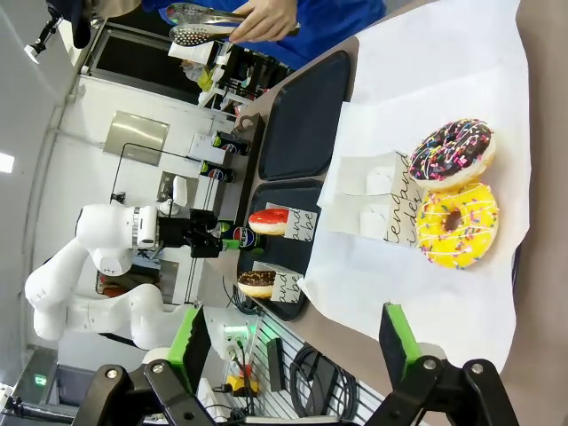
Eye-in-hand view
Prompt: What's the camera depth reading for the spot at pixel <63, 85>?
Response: 324.5 centimeters

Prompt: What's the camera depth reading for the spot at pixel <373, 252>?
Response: 40.7 centimeters

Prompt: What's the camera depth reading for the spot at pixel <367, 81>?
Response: 46.3 centimeters

